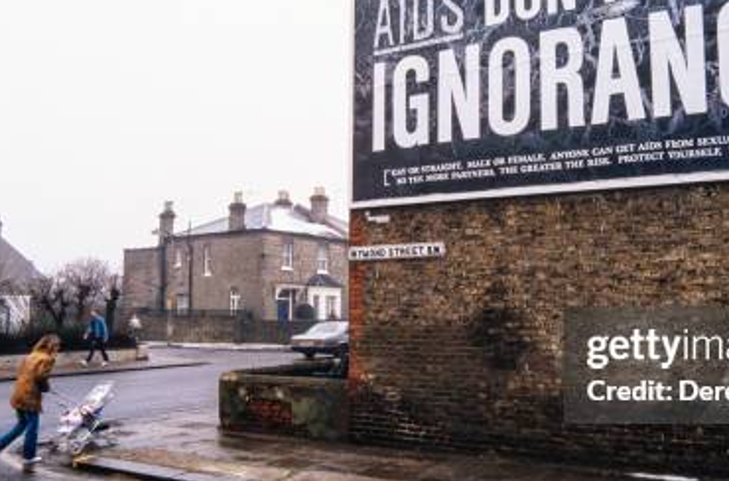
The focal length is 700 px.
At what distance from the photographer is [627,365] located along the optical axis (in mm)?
7908

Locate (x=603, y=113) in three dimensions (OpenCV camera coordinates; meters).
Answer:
(2.92, -1.55, 8.28)

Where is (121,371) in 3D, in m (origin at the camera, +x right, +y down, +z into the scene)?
(-8.31, 4.53, 25.77)

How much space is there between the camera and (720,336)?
737 centimetres

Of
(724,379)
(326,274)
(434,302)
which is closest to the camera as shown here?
(724,379)

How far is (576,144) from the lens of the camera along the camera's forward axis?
845 centimetres

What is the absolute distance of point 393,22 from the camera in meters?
10.4

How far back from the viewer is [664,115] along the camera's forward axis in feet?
25.7

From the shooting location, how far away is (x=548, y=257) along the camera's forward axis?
853cm

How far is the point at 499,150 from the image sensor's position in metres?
9.06

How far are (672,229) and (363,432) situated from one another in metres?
4.98

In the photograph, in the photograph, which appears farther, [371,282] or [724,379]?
[371,282]

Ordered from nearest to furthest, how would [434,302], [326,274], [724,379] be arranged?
[724,379] → [434,302] → [326,274]

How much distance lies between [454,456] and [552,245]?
2.94 m

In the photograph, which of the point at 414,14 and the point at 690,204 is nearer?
the point at 690,204

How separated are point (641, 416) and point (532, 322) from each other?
66.0 inches

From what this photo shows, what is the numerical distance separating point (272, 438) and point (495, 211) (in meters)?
4.62

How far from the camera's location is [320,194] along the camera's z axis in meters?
54.1

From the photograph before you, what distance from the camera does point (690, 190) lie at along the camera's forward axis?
7639 millimetres

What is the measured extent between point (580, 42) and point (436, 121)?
2227 mm

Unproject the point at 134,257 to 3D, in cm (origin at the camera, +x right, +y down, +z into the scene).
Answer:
(-1676, 122, 5487)

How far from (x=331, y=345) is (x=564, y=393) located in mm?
18680

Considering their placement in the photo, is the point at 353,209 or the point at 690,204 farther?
the point at 353,209
